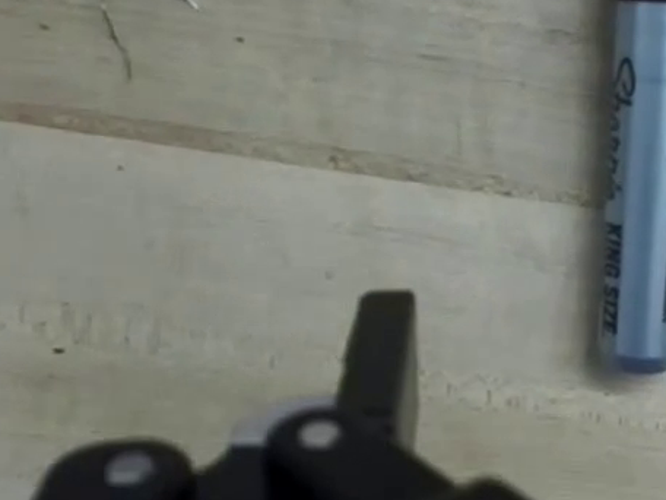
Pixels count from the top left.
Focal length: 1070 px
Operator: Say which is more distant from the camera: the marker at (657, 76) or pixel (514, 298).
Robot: pixel (514, 298)
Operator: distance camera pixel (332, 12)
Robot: roughly 26.7cm
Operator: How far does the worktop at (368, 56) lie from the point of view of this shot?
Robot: roughly 26.7cm
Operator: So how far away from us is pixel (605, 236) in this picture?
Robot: roughly 26.6cm
